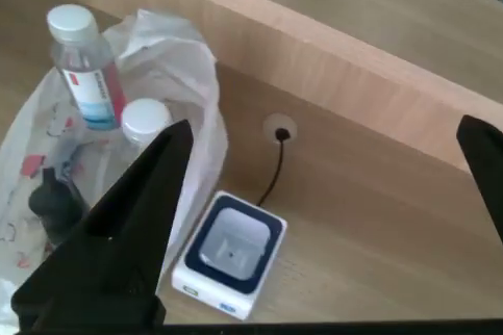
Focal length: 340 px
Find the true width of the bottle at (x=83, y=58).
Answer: Approximately 5.5 cm.
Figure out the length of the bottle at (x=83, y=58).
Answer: It's 15.4 cm long.
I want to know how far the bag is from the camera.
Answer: It's roughly 40.3 cm from the lens.
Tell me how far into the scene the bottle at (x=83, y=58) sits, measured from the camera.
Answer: I'd estimate 35.5 cm.
